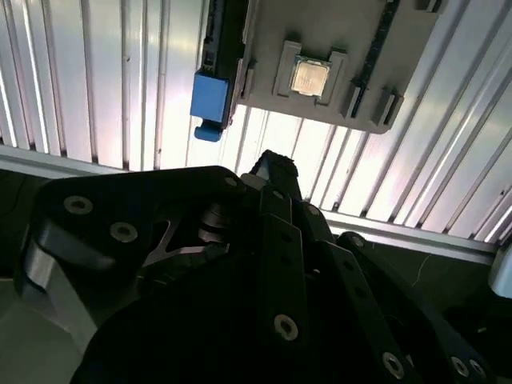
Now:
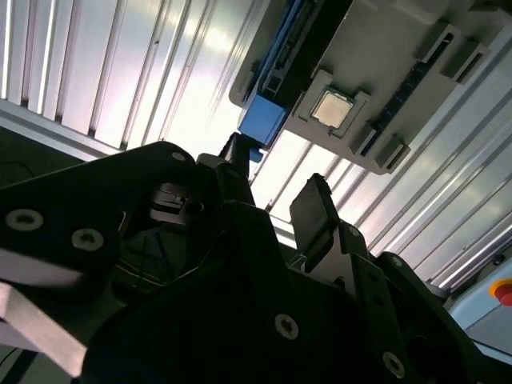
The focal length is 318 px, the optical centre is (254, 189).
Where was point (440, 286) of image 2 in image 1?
[486, 239]
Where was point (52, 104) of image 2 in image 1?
[55, 142]
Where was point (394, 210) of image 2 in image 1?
[409, 167]
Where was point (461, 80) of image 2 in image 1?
[437, 9]
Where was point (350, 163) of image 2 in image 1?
[347, 129]
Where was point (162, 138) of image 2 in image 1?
[159, 150]
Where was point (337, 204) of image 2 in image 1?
[347, 174]
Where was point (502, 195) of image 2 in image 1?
out of view
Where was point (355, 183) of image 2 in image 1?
[360, 148]
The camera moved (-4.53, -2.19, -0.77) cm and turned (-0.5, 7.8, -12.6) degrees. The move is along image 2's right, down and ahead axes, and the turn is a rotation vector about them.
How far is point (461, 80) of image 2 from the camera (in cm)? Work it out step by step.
Same point in image 1: (437, 9)
Lens distortion: small
Corrected for the turn = (437, 9) rotated by (0.5, -7.8, 12.6) degrees = (416, 55)
Disparity in x = 416 - 461 = -45 px
Pixels from centre = 416 - 254 = 162 px
Depth = (focal length * move right - pixels from centre * move ahead) / disparity = (318 * (-4.53) - 162 * (-0.77)) / (-45) = (-1440.54 - (-124.74)) / (-45) = -1315.8 / (-45) = 29.2 cm
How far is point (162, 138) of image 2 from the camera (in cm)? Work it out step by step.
Same point in image 1: (159, 150)
Lens distortion: small
Corrected for the turn = (159, 150) rotated by (0.5, -7.8, 12.6) degrees = (122, 119)
Disparity in x = 122 - 162 = -40 px
Pixels from centre = 122 - 254 = -132 px
Depth = (focal length * move right - pixels from centre * move ahead) / disparity = (318 * (-4.53) - (-132) * (-0.77)) / (-40) = (-1440.54 - 101.64) / (-40) = -1542.18 / (-40) = 38.6 cm
